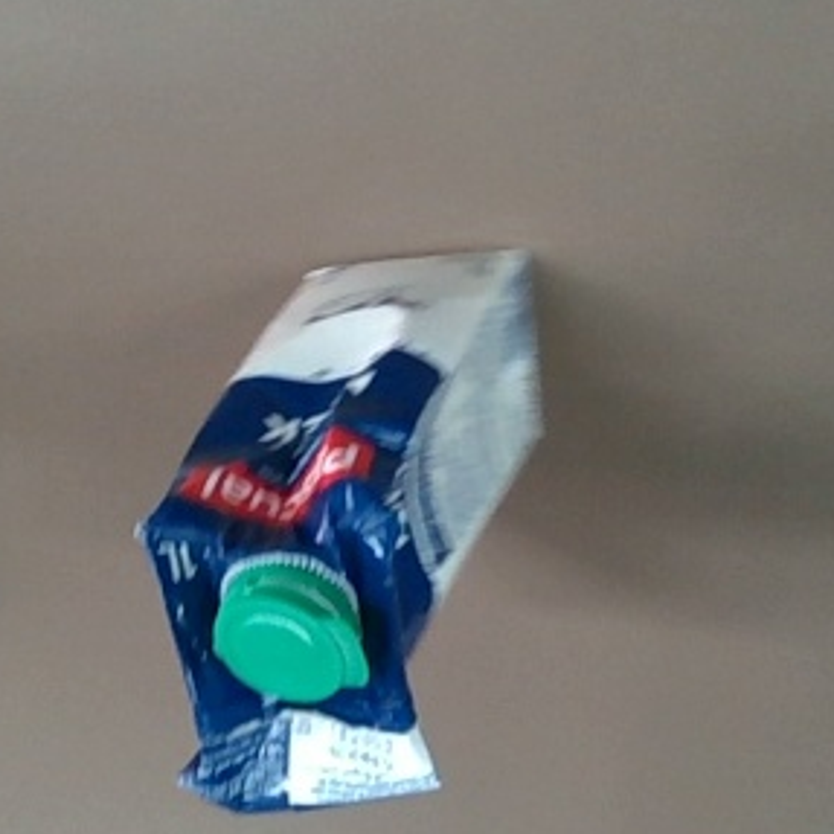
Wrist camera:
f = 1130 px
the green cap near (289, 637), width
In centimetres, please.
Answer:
3.0 centimetres
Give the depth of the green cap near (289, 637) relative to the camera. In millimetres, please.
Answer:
222 millimetres
